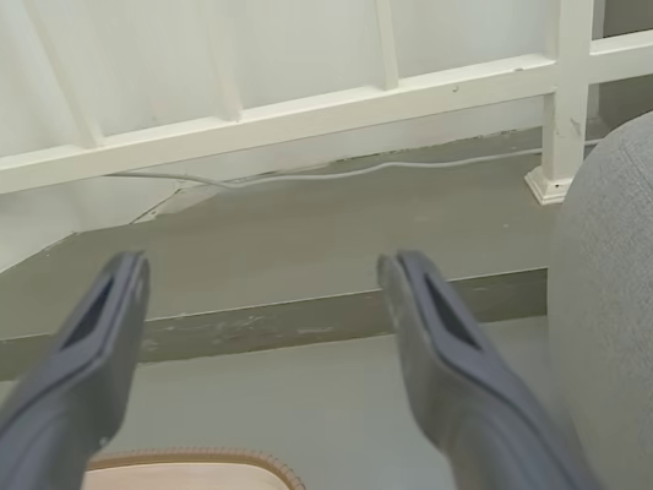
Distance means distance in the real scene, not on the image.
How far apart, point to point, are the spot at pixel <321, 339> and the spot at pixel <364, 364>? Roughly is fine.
7 centimeters
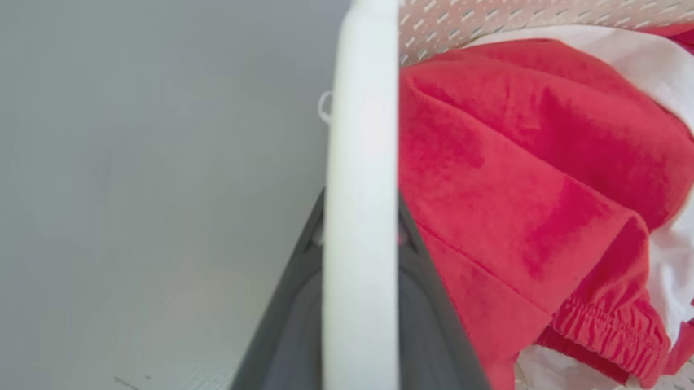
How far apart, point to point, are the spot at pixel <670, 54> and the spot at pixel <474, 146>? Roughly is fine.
10 centimeters
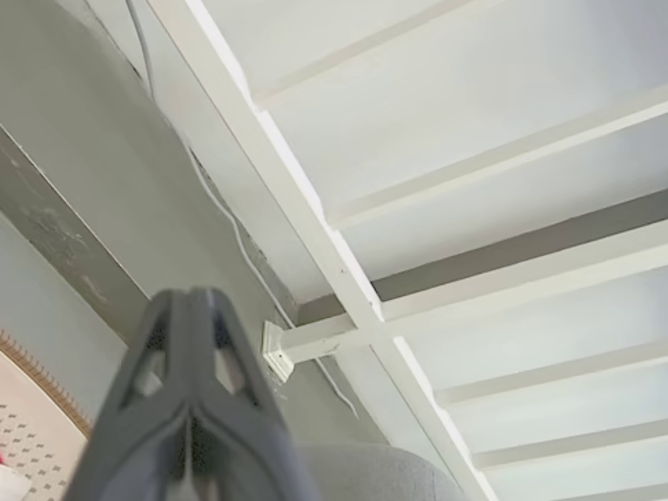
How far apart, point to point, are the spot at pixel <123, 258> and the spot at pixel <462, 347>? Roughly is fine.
72 centimeters
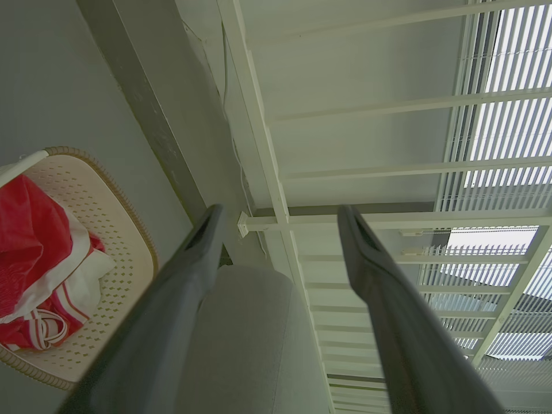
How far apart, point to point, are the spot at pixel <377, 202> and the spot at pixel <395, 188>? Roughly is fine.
10 centimeters
